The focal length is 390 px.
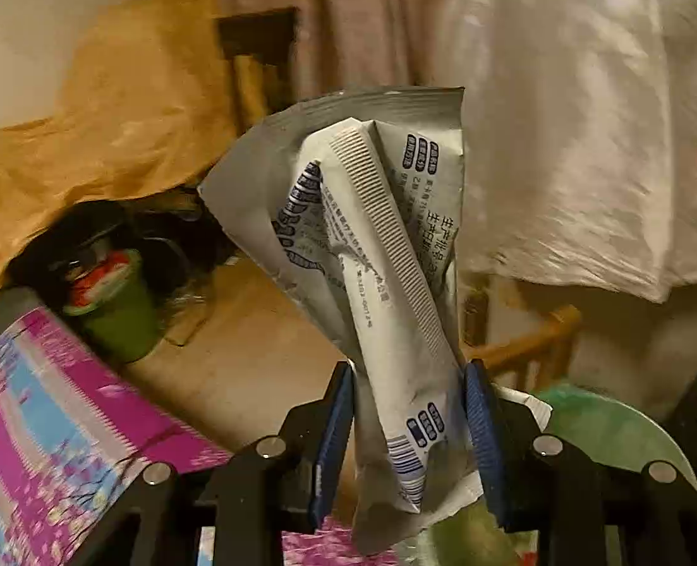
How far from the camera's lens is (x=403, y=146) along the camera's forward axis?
0.331 ft

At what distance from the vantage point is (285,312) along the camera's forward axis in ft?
4.489

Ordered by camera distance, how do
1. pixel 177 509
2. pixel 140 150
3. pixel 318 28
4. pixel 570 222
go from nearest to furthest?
1. pixel 177 509
2. pixel 570 222
3. pixel 318 28
4. pixel 140 150

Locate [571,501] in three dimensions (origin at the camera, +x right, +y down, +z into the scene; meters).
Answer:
(0.037, 0.039, 0.051)

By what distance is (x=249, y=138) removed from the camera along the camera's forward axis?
0.090 metres

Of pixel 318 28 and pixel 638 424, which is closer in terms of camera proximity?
pixel 638 424

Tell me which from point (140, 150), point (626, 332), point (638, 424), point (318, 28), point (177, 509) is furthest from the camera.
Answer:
point (140, 150)

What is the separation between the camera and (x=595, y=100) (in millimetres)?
347

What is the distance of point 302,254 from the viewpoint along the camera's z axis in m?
0.098

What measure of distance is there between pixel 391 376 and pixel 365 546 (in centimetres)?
6.3

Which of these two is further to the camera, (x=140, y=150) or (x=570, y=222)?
(x=140, y=150)

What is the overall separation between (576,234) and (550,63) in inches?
9.05

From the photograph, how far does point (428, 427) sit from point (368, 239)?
0.052 m

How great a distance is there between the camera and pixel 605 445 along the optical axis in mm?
311

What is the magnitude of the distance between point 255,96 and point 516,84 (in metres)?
0.854

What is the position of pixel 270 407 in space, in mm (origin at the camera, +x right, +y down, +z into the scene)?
(-232, 351, 1057)

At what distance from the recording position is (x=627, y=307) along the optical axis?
1.847ft

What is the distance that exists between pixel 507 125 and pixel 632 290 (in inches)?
14.31

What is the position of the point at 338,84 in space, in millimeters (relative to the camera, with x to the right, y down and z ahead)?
(-50, -618, 1106)

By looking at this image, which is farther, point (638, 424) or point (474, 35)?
point (474, 35)

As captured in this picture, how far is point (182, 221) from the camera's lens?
142.6 centimetres

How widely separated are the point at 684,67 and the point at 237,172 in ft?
1.656

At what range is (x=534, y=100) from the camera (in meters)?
0.441
